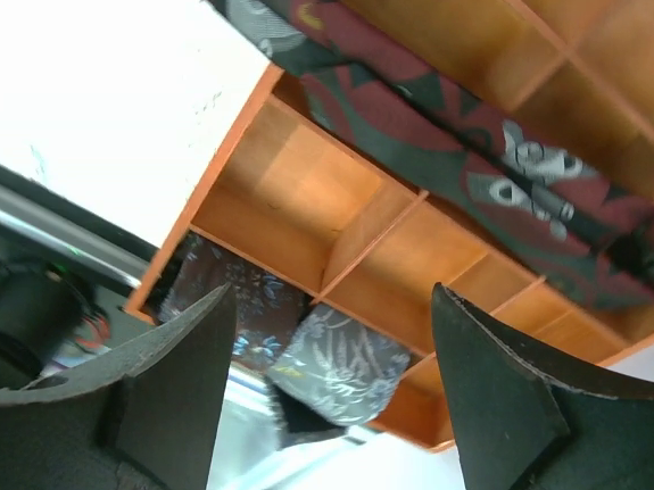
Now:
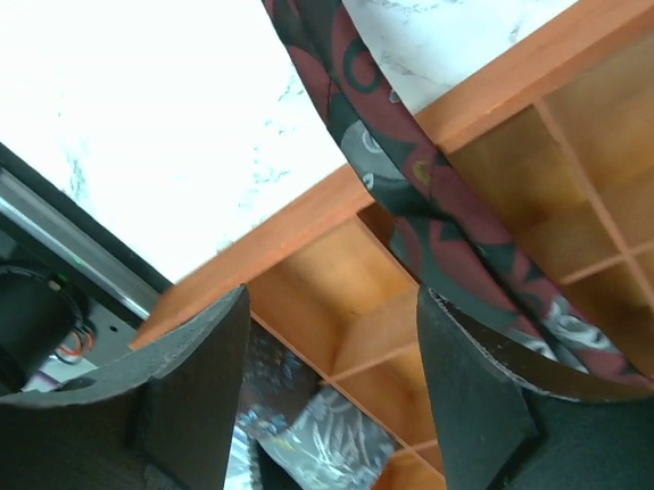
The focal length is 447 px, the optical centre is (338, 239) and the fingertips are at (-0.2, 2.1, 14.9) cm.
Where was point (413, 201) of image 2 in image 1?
[316, 55]
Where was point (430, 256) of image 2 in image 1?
[352, 110]
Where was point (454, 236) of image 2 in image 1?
[366, 78]
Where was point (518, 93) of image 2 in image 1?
out of view
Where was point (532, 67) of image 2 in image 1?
out of view
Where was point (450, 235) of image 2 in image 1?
[362, 79]
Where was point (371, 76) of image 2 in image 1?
out of view
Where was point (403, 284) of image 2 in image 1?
[372, 182]
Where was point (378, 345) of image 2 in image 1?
[356, 247]
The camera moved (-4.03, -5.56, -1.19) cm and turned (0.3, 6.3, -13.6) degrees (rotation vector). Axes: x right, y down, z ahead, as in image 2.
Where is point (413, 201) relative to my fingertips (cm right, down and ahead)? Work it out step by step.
Match in image 1: (316, 55)
Lens distortion: small
Corrected for the turn = (316, 55) rotated by (-0.3, -6.3, 13.6) degrees = (311, 51)
Disparity in y = 51 − 201 = -150 px
Pixels from centre = 51 − 239 = -188 px
Depth = (focal length × move down − pixels from centre × move ahead) ÷ disparity = (447 × (-5.56) − (-188) × (-1.19)) ÷ (-150) = (-2485.32 − 223.72) ÷ (-150) = -2709.04 ÷ (-150) = 18.1 cm
Right of the camera = (x − centre x) × depth ÷ focal length = (413 − 338) × 18.1 ÷ 447 = 3.0 cm
Down from the camera = (y − centre y) × depth ÷ focal length = (201 − 239) × 18.1 ÷ 447 = -1.5 cm
From the fingertips = (right, down, depth) − fingertips = (3.0, -1.5, 18.1) − (-0.2, 2.1, 14.9) = (3.2, -3.6, 3.2) cm
Between the fingers? no
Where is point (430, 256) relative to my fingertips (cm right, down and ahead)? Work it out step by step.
Match in image 1: (352, 110)
Lens distortion: small
Corrected for the turn = (352, 110) rotated by (-0.3, -6.3, 13.6) degrees = (333, 114)
Disparity in y = 114 − 256 = -142 px
Pixels from centre = 114 − 239 = -125 px
Depth = (focal length × move down − pixels from centre × move ahead) ÷ disparity = (447 × (-5.56) − (-125) × (-1.19)) ÷ (-142) = (-2485.32 − 148.75) ÷ (-142) = -2634.07 ÷ (-142) = 18.5 cm
Right of the camera = (x − centre x) × depth ÷ focal length = (430 − 338) × 18.5 ÷ 447 = 3.8 cm
Down from the camera = (y − centre y) × depth ÷ focal length = (256 − 239) × 18.5 ÷ 447 = 0.7 cm
From the fingertips = (right, down, depth) − fingertips = (3.8, 0.7, 18.5) − (-0.2, 2.1, 14.9) = (4.0, -1.4, 3.6) cm
Between the fingers? no
